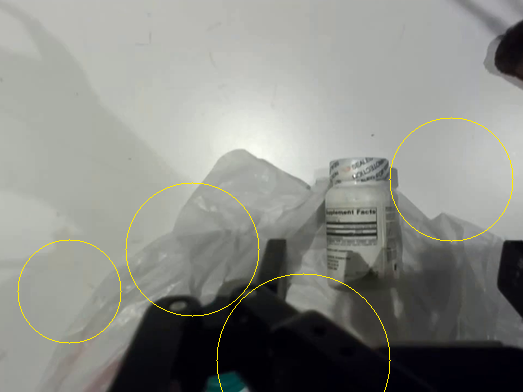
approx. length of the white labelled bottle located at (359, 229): 75 mm
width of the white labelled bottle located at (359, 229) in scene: 47 mm
